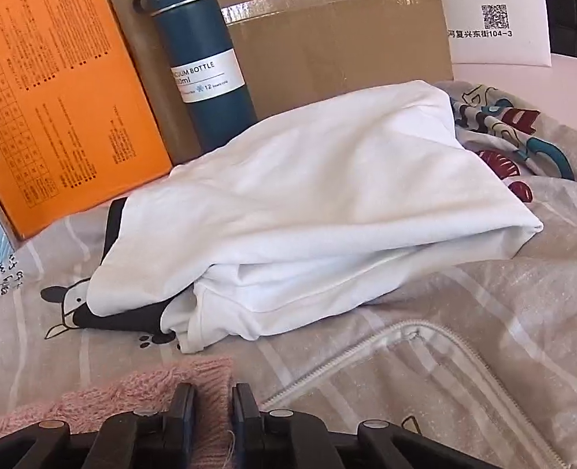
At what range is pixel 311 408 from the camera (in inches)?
6.10

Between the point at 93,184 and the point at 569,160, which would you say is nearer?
the point at 569,160

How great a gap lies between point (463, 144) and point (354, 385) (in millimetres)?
178

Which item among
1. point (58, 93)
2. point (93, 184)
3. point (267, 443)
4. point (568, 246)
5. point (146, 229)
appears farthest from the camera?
point (93, 184)

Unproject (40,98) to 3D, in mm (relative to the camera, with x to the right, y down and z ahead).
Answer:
(-251, -153, 384)

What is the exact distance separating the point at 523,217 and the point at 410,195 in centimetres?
5.7

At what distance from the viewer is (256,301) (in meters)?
0.202

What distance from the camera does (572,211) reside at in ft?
0.656

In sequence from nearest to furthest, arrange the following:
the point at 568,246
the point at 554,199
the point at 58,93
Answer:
the point at 568,246
the point at 554,199
the point at 58,93

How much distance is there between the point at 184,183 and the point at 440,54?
441 millimetres

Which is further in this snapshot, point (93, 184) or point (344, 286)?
point (93, 184)

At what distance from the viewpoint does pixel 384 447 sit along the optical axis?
0.246ft

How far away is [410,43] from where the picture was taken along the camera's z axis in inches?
20.53

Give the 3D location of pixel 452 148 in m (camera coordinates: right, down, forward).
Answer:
(0.091, -0.048, 0.223)

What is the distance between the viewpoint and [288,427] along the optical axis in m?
0.095

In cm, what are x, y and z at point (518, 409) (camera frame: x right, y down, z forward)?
(8.1, 5.5, 12.4)

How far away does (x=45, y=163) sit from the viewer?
41.1 cm

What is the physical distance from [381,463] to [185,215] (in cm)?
20.7

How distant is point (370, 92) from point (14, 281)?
34.2 cm

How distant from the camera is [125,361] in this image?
202 millimetres

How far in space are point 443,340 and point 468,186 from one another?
8.0cm

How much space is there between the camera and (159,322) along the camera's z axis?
21.5 cm
